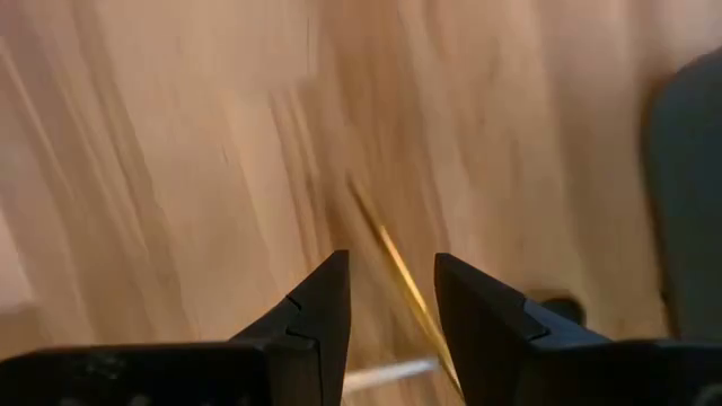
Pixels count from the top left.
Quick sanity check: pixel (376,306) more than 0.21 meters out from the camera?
no
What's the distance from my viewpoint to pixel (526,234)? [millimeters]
About 160 millimeters from the camera.
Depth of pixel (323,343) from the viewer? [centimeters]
About 6.0 centimeters.
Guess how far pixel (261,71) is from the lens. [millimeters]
138 millimeters.
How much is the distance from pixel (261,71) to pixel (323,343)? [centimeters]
Looks like 11.2 centimeters.
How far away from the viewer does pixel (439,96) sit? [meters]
It's roughly 0.149 meters from the lens.
